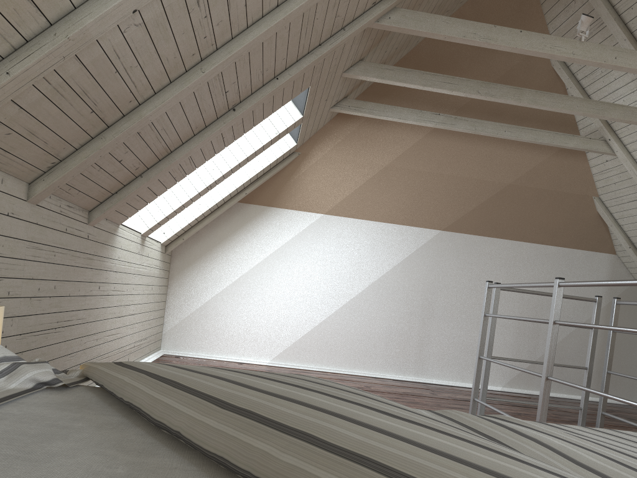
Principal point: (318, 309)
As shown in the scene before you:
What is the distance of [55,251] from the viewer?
6.57ft

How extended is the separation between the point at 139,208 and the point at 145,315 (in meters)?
1.09

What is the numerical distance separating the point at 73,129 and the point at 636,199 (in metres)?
3.98

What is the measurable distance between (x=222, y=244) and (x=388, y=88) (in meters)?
1.74

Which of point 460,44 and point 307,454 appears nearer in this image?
point 307,454

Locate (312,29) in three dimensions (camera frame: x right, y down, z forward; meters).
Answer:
(-0.02, -1.12, 2.18)

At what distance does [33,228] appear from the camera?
180 centimetres

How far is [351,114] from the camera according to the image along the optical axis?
3734 mm

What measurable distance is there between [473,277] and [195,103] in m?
3.20

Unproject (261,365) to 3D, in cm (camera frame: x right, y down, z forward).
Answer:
(-47, 45, 447)

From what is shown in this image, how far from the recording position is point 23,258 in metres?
1.75

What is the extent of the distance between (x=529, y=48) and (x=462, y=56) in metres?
1.32

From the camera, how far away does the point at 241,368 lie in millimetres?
4151

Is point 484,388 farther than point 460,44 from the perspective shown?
No

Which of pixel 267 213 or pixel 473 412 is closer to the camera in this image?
pixel 473 412

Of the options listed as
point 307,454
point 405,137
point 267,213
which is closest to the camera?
point 307,454

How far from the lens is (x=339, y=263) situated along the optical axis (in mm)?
4550

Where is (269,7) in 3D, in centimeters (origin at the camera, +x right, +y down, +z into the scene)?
(-16, -97, 175)

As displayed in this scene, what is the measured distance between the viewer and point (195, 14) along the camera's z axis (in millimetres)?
1492

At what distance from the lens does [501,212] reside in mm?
4522

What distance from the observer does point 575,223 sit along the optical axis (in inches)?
181

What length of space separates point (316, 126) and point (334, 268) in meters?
1.16

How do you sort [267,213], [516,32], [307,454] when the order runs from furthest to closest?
[267,213] > [516,32] > [307,454]
